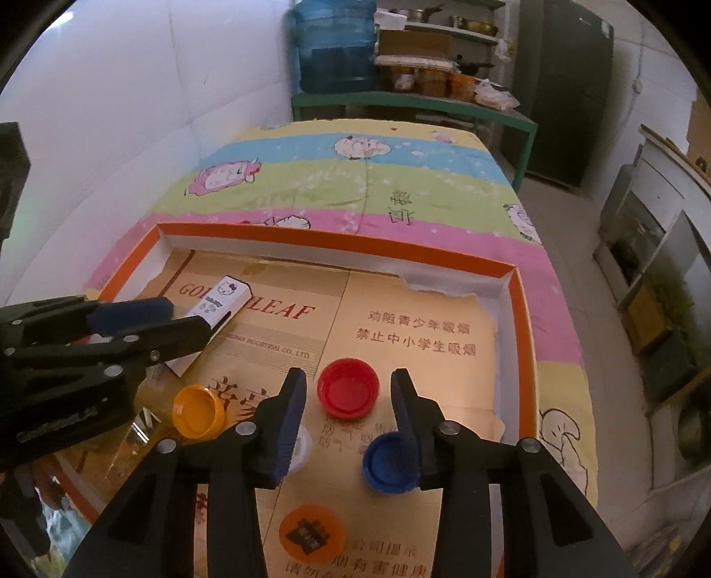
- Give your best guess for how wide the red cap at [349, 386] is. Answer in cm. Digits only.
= 3.0
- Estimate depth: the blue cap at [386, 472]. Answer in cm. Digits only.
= 10.6
